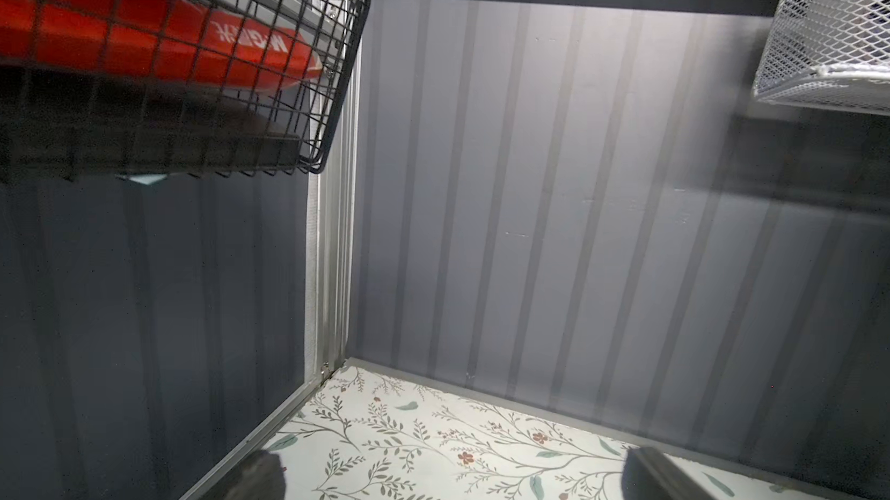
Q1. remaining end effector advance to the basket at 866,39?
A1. 20.7 centimetres

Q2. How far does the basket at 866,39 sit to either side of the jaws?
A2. right: 27.3 centimetres

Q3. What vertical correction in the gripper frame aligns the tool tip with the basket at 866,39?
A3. up: 10.3 centimetres

